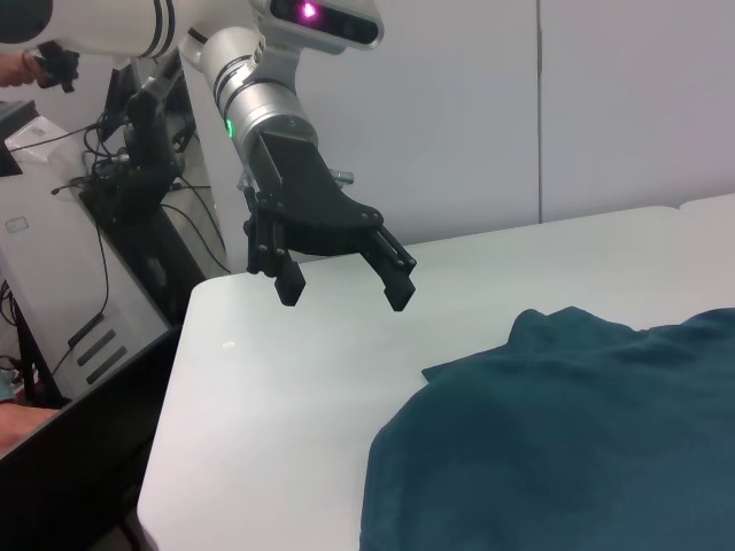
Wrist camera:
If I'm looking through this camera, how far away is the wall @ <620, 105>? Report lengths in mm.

791

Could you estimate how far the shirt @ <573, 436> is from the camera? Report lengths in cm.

49.1

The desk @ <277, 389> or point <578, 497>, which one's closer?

point <578, 497>

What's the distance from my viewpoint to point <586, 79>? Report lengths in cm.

77.4

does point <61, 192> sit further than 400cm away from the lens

no

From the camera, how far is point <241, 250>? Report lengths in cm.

85.3

